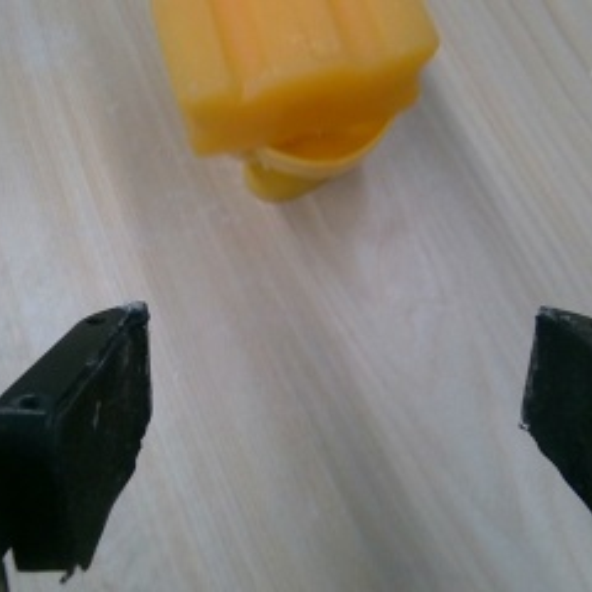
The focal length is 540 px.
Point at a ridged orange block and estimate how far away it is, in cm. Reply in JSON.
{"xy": [294, 70], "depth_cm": 13.5}
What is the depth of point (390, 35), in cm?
13.9
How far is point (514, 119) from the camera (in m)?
0.233
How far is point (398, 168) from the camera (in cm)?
22.6
